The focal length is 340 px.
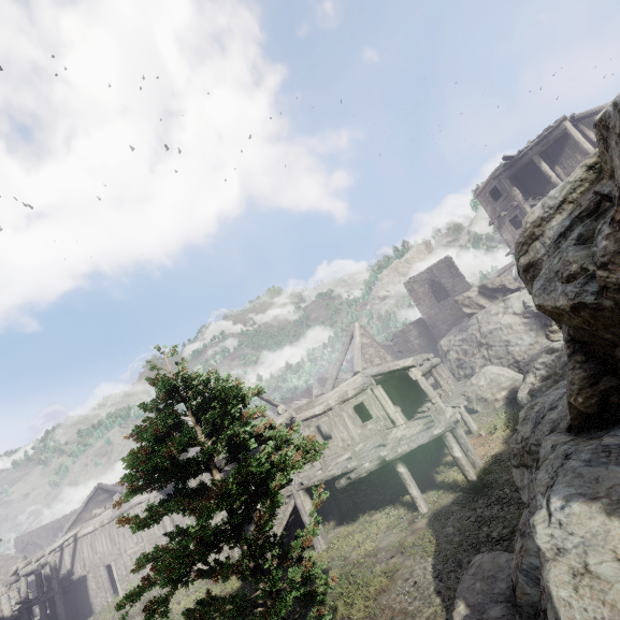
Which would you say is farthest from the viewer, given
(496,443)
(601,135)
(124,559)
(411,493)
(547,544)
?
(124,559)

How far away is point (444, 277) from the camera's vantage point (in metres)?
39.7

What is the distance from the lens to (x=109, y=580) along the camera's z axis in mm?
23531

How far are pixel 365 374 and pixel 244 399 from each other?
30.5ft

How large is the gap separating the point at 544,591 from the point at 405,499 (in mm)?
12597

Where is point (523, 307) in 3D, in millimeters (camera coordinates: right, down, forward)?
(13257, -48, 21711)

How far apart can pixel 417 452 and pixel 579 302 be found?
508 inches

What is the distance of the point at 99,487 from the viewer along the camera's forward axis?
105ft

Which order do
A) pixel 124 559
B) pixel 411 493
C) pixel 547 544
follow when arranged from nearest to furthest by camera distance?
pixel 547 544 → pixel 411 493 → pixel 124 559

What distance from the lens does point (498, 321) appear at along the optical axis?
22980mm

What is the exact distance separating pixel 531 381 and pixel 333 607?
1177 cm

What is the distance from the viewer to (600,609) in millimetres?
2834

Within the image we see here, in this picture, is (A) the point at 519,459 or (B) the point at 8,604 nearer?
(A) the point at 519,459

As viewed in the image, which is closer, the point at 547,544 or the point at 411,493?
the point at 547,544

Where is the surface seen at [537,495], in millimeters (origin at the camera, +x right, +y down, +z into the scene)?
(2838, 2334, 4264)

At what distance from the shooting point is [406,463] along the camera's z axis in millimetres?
15280

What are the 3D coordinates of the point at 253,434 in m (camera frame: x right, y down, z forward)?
(-1.41, 3.11, 8.34)

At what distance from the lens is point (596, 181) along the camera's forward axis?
4672 mm

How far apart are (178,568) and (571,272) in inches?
285

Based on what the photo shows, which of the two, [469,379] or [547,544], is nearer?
[547,544]

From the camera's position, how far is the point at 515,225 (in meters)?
29.1

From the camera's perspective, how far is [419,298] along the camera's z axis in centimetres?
4101

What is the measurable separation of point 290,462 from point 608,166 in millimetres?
6596
